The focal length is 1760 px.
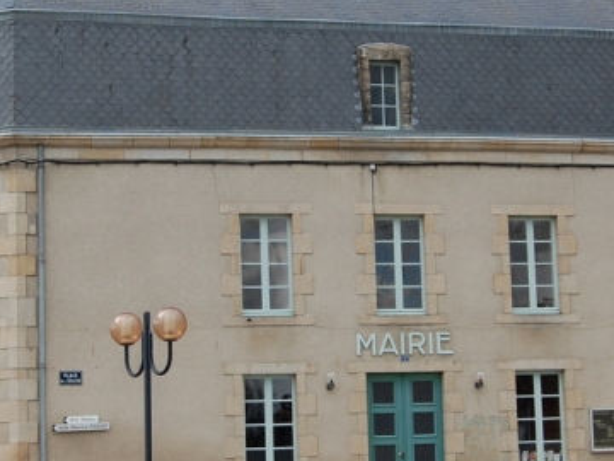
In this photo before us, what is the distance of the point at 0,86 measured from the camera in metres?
25.4

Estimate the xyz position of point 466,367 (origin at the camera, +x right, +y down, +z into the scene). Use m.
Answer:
(2.40, 2.07, 26.52)

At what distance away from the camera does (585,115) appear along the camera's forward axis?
27.3 metres

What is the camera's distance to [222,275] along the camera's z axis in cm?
2583

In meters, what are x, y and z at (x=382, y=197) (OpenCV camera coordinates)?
(1.14, -0.50, 26.50)

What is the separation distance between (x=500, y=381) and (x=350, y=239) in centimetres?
314

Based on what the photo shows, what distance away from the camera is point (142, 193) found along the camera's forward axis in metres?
25.7

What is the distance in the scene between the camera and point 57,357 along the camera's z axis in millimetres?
25013

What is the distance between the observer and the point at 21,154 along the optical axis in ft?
82.8

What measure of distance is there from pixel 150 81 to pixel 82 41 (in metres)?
1.14

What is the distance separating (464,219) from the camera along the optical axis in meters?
26.8

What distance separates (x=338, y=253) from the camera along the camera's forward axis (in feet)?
86.1

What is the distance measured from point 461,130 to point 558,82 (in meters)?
1.86

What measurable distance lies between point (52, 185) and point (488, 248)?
6669 millimetres

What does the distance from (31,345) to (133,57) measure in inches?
176

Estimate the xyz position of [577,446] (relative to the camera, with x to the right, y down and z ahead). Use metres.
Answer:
(4.10, 3.28, 26.72)

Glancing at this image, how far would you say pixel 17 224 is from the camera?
2510 centimetres

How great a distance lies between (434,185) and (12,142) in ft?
20.8
